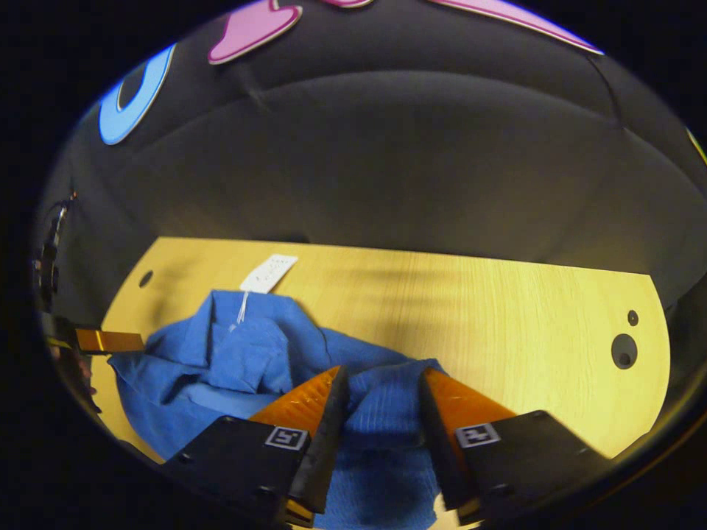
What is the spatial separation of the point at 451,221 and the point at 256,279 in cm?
26.9

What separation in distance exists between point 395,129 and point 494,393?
286mm

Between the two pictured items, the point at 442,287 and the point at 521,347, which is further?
the point at 442,287

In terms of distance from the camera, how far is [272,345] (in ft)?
0.741

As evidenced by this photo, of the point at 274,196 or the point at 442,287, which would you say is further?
the point at 274,196

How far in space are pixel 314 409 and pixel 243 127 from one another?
301 mm

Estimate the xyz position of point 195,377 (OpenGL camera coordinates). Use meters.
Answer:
(-0.204, -0.155, -0.216)

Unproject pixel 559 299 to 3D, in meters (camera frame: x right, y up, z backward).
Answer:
(0.246, -0.045, -0.203)

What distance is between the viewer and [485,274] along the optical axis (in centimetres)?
25.7

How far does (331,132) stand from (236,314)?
0.850 ft

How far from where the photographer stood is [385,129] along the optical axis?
0.597 ft

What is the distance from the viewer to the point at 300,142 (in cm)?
21.6

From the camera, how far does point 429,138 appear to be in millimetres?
177

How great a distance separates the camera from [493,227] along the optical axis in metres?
0.240

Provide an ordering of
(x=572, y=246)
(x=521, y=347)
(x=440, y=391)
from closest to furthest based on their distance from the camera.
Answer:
(x=440, y=391)
(x=521, y=347)
(x=572, y=246)

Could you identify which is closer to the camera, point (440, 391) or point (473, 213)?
point (440, 391)

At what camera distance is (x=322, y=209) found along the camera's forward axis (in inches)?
11.74

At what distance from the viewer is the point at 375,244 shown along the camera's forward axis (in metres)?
0.329

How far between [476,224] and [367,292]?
158mm

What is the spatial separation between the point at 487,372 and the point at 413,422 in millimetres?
117

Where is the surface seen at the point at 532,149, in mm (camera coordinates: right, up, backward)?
(156, 121, -142)

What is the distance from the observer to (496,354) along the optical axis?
185 millimetres

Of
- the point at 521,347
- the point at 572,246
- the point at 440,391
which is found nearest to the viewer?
the point at 440,391
